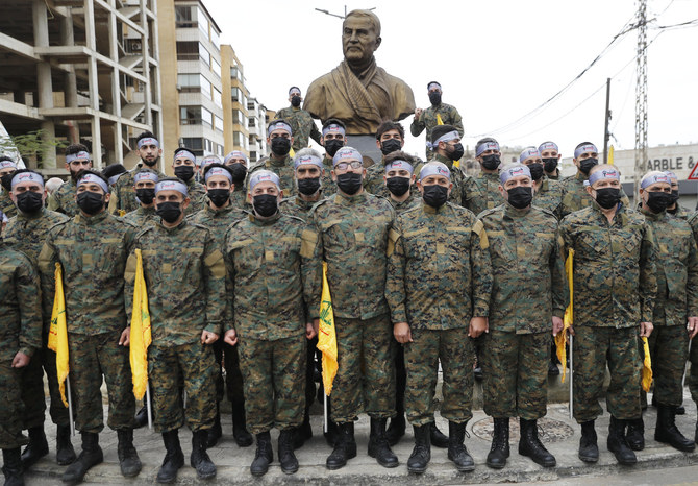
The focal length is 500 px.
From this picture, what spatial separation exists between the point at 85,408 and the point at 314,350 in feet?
6.89

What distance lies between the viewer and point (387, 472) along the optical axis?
13.8 ft

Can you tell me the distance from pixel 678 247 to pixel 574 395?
5.74 feet

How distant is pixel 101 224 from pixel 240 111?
50704 mm

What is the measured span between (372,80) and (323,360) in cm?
510

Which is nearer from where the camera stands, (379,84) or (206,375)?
(206,375)

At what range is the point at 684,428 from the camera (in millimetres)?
5137

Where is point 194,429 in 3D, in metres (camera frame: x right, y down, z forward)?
(-1.34, 1.61, 4.30)

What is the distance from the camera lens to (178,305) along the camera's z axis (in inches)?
167

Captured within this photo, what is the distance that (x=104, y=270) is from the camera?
14.3 ft

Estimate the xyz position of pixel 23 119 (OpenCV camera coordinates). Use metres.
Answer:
(-15.91, -6.03, 24.28)

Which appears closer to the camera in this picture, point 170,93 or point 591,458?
point 591,458

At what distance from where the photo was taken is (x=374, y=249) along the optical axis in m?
4.34

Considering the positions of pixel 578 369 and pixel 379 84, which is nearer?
pixel 578 369

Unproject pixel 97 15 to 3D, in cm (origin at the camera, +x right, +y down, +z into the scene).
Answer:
(-1437, -1300, 2839)

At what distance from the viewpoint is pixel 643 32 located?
71.9 ft

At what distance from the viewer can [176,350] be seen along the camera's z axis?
13.9 feet

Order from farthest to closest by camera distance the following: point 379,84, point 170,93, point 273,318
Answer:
point 170,93
point 379,84
point 273,318

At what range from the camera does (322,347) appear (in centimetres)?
425

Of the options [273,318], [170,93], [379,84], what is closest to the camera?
[273,318]

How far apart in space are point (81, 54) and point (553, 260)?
88.8 ft

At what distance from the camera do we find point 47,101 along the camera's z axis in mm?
24516

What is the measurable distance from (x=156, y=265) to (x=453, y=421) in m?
2.89
